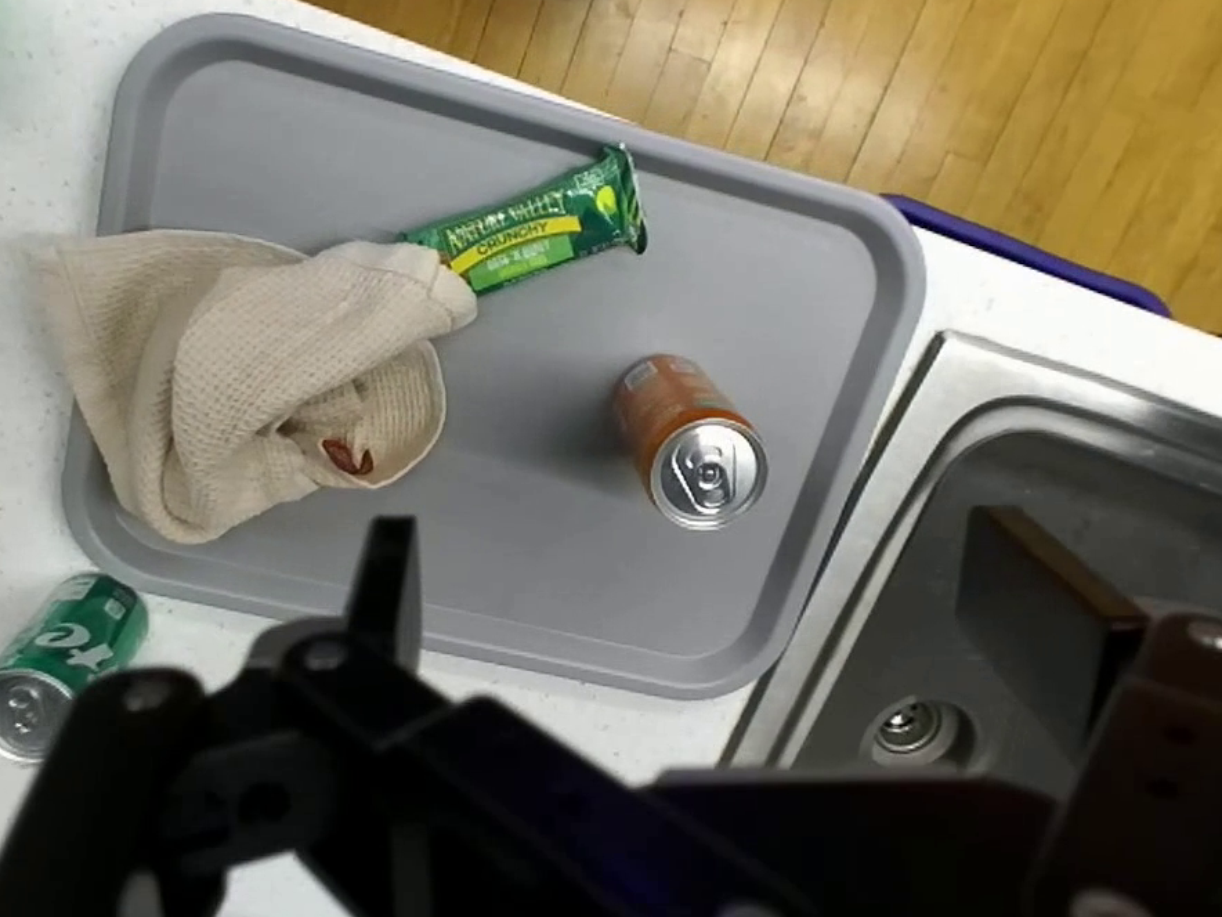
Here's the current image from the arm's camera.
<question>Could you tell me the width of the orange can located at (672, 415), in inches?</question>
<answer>2.1 inches</answer>
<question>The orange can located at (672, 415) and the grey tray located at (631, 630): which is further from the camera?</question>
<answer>the grey tray</answer>
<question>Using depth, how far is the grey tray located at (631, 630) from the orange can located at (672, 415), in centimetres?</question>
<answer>18.6 centimetres</answer>
